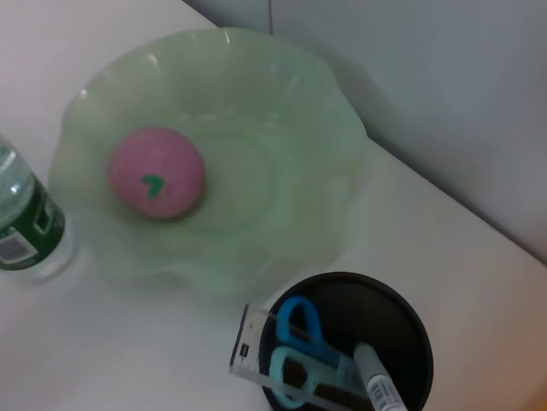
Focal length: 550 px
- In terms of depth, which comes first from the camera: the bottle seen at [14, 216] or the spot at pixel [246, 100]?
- The bottle seen at [14, 216].
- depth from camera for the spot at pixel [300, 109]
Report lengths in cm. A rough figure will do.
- 42 cm.
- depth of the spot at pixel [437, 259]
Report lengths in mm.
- 393 mm.
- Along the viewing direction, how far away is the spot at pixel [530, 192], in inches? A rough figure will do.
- 14 in.
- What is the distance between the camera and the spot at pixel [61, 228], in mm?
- 375 mm.
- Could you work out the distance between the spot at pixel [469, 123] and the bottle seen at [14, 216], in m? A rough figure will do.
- 0.29 m.
